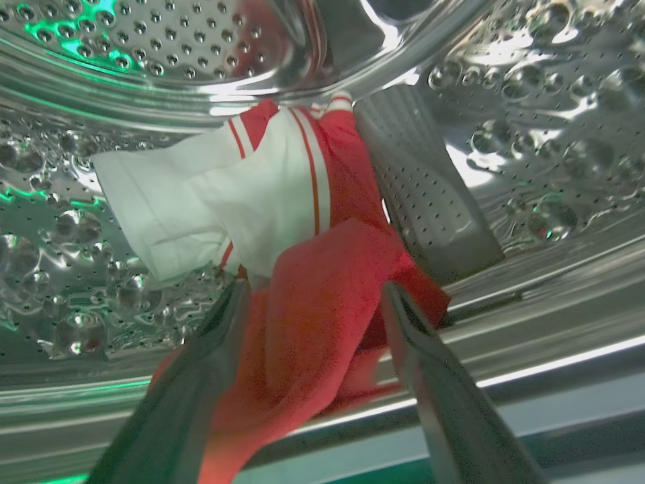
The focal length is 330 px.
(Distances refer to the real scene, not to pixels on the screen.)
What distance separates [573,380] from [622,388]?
12mm

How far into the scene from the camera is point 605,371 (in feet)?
0.301

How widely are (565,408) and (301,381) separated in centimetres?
8.0

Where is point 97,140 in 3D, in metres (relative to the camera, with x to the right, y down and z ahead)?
(-0.172, -0.077, 0.245)

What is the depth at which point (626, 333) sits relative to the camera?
93 millimetres

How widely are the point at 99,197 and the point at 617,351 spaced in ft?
0.941

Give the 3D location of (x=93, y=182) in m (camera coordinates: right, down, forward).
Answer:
(-0.166, -0.043, 0.233)

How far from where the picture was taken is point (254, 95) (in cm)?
27.8

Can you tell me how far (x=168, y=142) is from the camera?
26.4cm

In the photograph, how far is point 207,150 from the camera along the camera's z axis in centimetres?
25.3

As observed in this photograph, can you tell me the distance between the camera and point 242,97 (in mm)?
277

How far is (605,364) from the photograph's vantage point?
0.302 ft

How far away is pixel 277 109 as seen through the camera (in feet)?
0.902

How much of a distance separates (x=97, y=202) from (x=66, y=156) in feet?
0.142

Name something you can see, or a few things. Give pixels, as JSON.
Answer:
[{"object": "perforated grey baffle", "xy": [429, 195]}]

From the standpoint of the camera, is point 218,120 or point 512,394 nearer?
point 512,394
